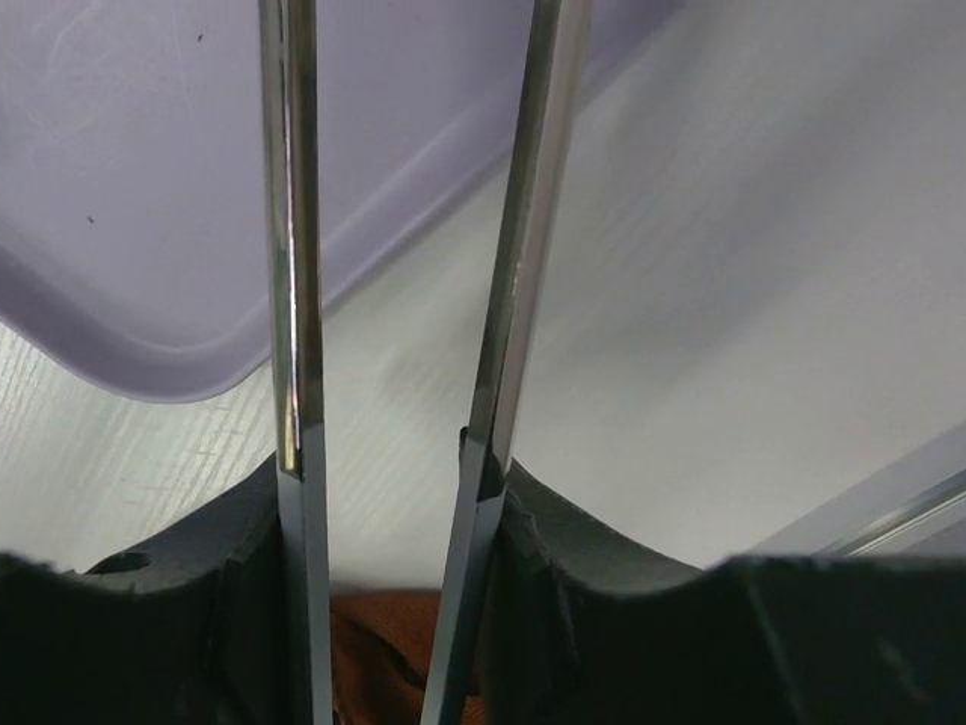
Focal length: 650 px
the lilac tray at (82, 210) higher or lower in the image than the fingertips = higher
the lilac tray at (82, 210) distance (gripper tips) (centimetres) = 8.9
